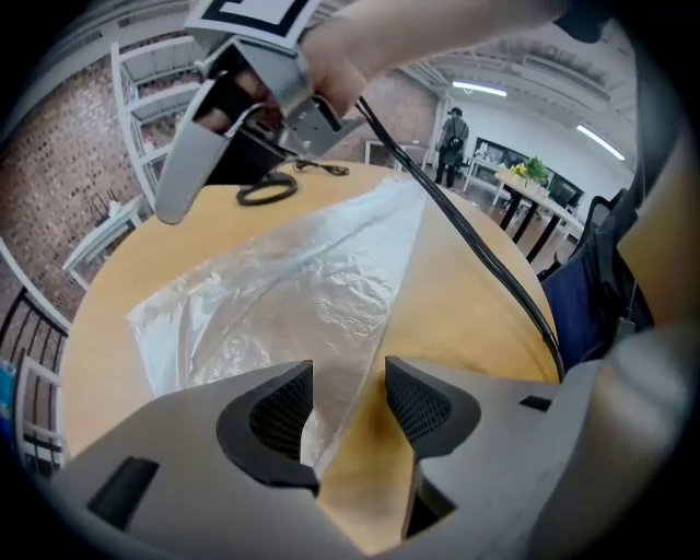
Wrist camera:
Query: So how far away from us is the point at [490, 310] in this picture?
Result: 0.14 m
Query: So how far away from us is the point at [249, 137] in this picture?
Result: 0.09 m
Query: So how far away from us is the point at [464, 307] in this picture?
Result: 0.14 m
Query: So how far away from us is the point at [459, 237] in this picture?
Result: 0.23 m
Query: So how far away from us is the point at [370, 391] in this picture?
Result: 0.10 m
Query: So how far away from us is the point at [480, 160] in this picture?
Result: 2.42 m
